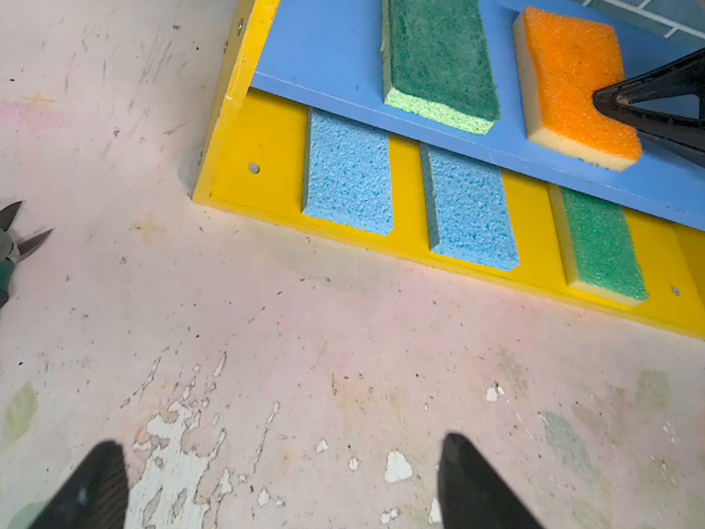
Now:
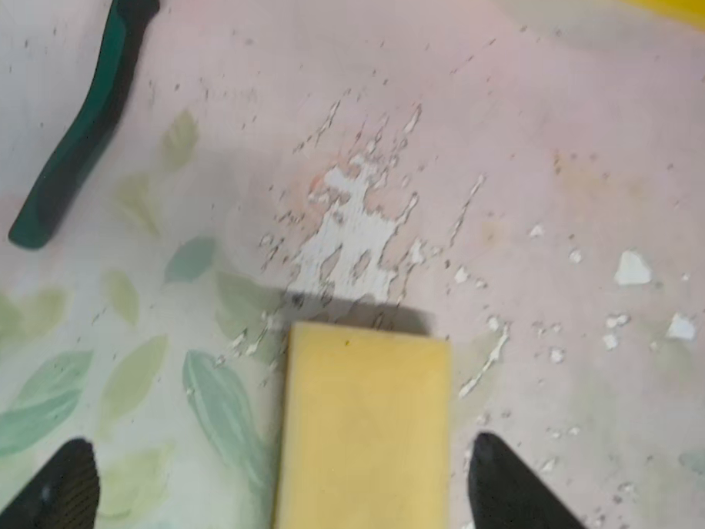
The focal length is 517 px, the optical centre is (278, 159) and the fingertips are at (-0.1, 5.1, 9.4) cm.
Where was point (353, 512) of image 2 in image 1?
out of view
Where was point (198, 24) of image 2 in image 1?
[42, 306]
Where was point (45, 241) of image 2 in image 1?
out of view
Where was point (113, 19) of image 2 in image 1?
out of view
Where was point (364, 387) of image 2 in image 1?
out of view
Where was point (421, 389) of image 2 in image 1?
out of view
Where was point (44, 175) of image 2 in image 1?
out of view
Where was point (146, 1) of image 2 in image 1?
out of view
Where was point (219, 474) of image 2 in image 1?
out of view
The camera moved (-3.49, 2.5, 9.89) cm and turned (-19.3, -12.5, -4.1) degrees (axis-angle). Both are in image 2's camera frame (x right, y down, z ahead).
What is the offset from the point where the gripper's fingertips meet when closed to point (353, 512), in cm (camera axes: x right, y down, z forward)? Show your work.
In image 1: out of view, so can't triangulate
Depth ≈ 20.9 cm
Right of the camera ≈ 3.1 cm
Down from the camera ≈ 13.2 cm
Offset = (right, down, depth) - fingertips = (3.1, 13.2, 20.9) - (-0.1, 5.1, 9.4) = (3.2, 8.1, 11.5) cm
Between the fingers? no
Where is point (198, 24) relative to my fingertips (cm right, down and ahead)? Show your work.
In image 1: (42, 306)
Lens distortion: small, but non-square pixels can throw off triangulation
Depth ≈ 26.8 cm
Right of the camera ≈ -4.2 cm
Down from the camera ≈ -6.5 cm
Offset = (right, down, depth) - fingertips = (-4.2, -6.5, 26.8) - (-0.1, 5.1, 9.4) = (-4.1, -11.6, 17.4) cm
Between the fingers? no
